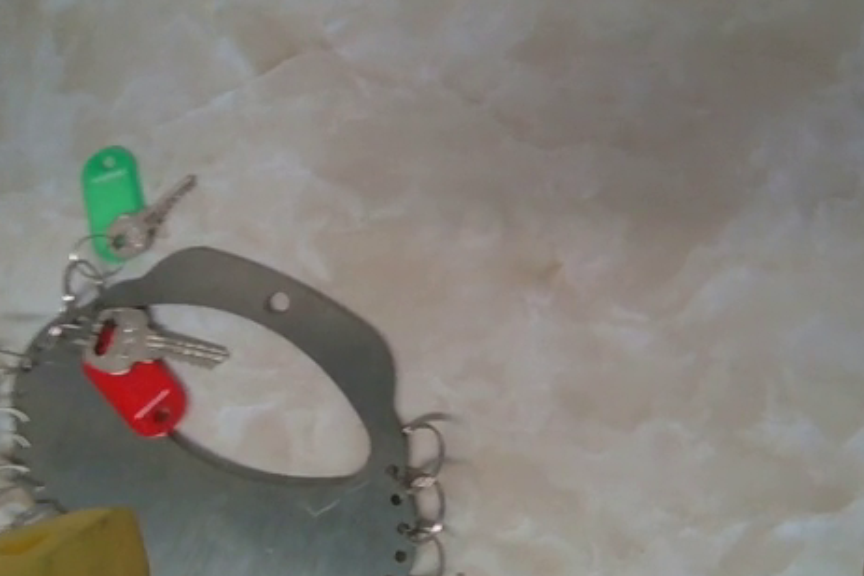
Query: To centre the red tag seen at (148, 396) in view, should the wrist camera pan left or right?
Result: left
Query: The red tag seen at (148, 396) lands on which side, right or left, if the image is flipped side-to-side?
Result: right
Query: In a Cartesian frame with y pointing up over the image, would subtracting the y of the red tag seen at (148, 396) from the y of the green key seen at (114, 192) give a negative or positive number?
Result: positive
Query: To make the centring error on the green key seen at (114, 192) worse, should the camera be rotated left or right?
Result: right
